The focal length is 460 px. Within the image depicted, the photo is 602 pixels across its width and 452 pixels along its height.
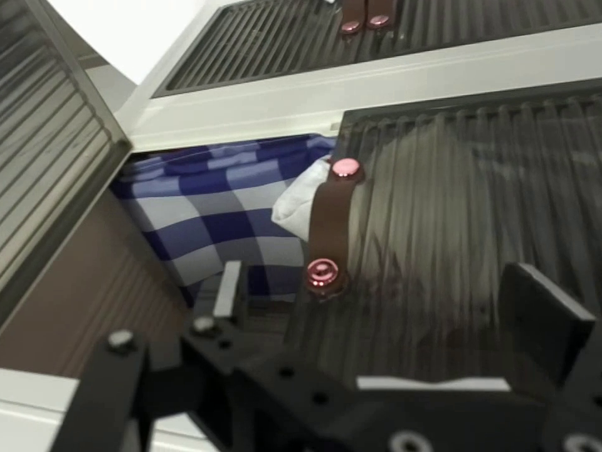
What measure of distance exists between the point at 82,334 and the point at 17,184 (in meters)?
0.14

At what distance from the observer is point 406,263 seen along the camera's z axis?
0.713 ft

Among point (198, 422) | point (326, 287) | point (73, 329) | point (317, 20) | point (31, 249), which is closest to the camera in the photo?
point (198, 422)

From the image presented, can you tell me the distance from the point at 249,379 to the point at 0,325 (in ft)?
0.85

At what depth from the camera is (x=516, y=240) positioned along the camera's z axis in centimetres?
20.8

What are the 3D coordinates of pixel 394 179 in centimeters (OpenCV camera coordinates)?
(5.2, -2.6, 25.9)

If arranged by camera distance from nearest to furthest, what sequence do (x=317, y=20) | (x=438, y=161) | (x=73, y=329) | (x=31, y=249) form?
(x=438, y=161) < (x=31, y=249) < (x=73, y=329) < (x=317, y=20)

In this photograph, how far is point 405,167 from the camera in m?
0.26

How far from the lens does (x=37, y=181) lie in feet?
1.03

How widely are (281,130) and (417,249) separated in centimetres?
15.1

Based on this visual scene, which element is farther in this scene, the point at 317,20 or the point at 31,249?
the point at 317,20

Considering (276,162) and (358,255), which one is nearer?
(358,255)

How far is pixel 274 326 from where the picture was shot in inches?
19.28

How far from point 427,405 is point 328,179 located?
185 mm

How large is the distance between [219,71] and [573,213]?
0.32 metres

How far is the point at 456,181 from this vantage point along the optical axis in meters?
0.24

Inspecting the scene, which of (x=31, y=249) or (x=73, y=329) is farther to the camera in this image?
(x=73, y=329)

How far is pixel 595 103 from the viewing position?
0.811ft

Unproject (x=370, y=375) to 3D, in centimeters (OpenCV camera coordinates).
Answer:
(2.8, 6.0, 18.6)

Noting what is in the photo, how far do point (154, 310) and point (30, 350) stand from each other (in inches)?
5.73

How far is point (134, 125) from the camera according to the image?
395mm

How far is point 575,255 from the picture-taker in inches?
7.66

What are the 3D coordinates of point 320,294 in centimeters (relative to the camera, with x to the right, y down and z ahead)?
(0.9, 3.2, 21.5)
